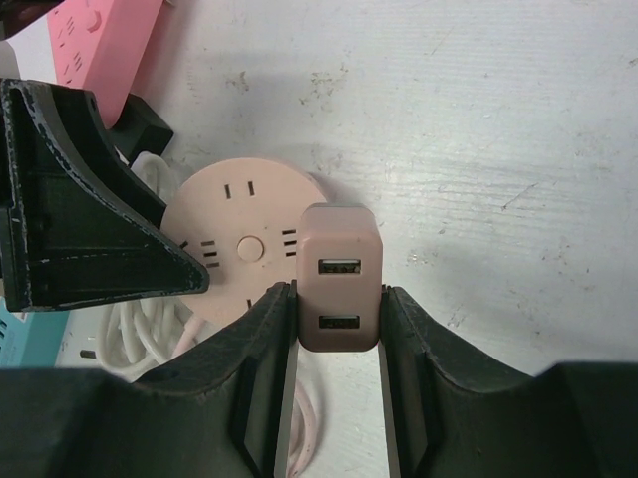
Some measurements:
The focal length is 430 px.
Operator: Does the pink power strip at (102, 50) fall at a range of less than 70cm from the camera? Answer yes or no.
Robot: yes
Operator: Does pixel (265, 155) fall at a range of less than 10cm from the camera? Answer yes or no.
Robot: no
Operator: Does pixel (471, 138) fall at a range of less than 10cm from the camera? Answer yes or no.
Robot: no
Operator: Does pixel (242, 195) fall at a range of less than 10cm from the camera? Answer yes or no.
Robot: no
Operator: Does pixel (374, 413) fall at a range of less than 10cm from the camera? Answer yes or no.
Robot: no
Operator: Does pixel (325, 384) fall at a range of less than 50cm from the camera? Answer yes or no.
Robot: yes
